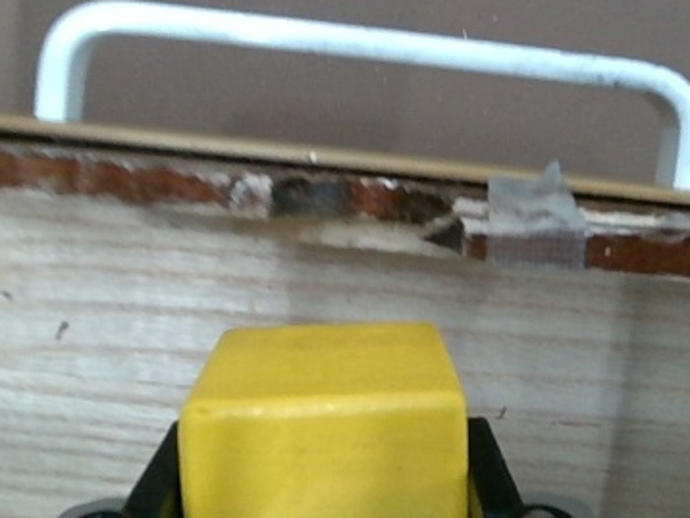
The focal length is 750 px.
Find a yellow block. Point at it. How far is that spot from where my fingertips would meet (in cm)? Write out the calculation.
Where the fingertips would meet: at (331, 453), depth ≈ 16.4 cm
Yellow block: at (320, 478), depth ≈ 12.7 cm
Ahead = object depth − fingertip depth = 12.7 − 16.4 = -3.7 cm
Right of the fingertips ≈ 0.1 cm
Down from the fingertips ≈ -0.9 cm
Distance = √(ahead² + right² + down²) = √((-3.7)² + 0.1² + (-0.9)²) = 3.8 cm
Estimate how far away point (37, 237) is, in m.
0.21
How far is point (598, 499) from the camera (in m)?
0.23
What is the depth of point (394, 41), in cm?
17.8
